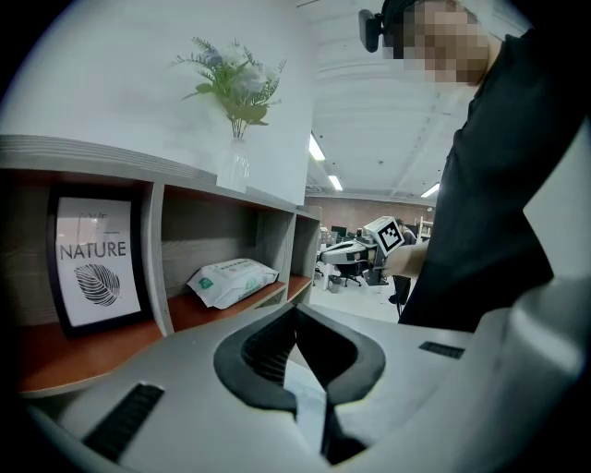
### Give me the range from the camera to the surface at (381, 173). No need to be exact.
~311 cm

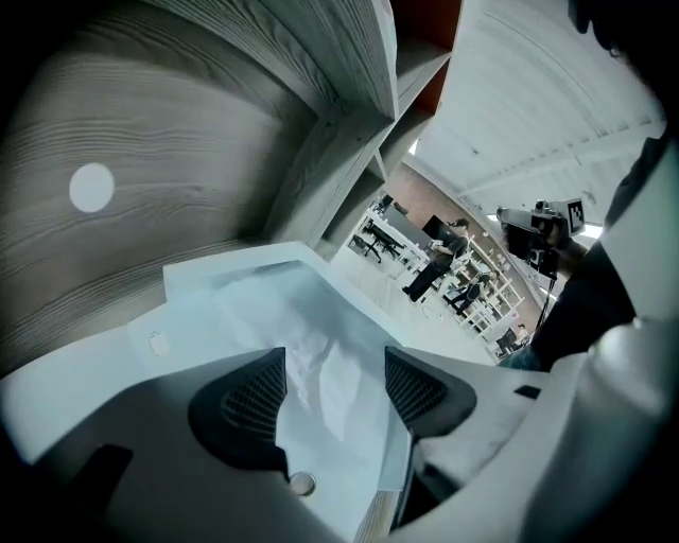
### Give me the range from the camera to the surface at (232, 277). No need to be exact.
~18 cm

